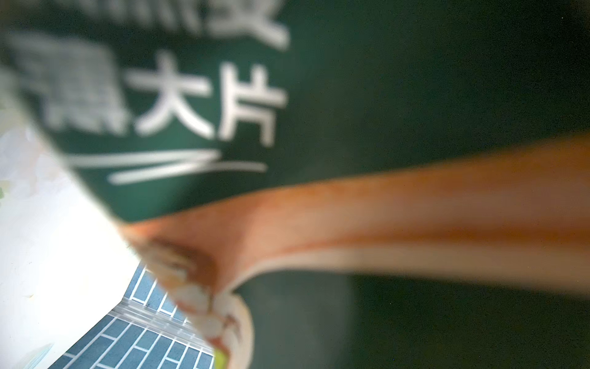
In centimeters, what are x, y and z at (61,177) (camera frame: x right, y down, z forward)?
(-25.8, -1.4, 22.6)

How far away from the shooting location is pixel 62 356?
45.9cm

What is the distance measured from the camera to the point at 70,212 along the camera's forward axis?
26.1cm

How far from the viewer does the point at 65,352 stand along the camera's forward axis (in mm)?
466

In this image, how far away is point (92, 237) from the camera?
32.7cm

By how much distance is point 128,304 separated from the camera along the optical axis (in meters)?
0.558

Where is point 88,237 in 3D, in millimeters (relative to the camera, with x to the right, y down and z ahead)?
(-323, 67, 318)

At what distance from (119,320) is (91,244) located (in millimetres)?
363

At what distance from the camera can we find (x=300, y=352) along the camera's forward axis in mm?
67

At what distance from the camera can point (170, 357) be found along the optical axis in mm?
566

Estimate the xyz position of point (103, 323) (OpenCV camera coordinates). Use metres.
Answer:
(-0.507, 0.320, 0.537)

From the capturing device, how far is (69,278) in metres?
0.321

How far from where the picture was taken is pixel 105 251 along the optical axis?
15.20 inches
